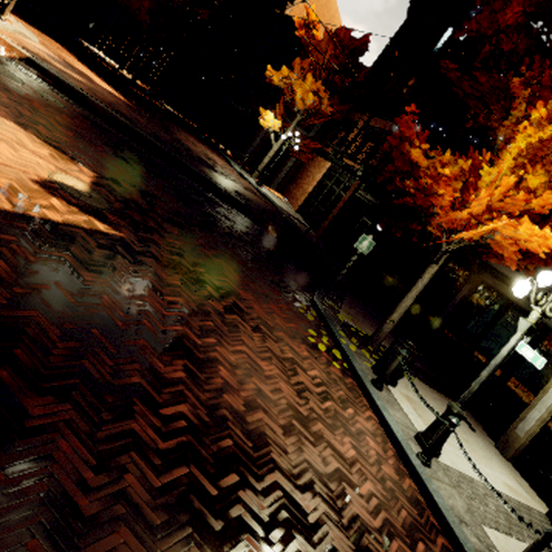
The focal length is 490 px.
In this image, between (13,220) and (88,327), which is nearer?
(88,327)

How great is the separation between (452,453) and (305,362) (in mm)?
3131

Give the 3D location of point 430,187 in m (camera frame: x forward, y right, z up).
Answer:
(8.76, 2.87, 1.61)

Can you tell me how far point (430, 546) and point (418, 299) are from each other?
11.6 meters

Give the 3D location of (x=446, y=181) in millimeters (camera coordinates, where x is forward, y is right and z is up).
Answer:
(8366, 3023, 1658)

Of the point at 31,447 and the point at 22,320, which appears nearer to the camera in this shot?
the point at 31,447

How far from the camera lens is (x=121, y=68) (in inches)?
1342

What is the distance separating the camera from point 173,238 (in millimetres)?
9581

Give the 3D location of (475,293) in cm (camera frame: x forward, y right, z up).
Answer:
(1444, 617, -53)

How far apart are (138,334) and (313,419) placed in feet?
8.06

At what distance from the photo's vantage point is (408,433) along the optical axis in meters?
7.85

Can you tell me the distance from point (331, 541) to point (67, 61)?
22.6 meters

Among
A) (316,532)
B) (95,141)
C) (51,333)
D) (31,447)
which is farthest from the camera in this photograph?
(95,141)

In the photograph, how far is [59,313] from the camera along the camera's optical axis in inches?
201

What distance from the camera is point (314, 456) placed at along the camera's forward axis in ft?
18.4

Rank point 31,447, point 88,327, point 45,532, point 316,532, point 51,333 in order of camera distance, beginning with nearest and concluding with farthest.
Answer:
point 45,532
point 31,447
point 316,532
point 51,333
point 88,327

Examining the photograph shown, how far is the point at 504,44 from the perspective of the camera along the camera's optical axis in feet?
30.5

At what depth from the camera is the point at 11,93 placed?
11296 mm

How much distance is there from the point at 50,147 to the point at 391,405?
7.68m

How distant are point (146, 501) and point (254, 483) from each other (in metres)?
1.19

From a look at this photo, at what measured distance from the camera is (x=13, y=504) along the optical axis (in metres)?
3.07

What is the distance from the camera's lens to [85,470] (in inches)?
141

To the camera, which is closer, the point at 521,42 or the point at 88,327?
the point at 88,327
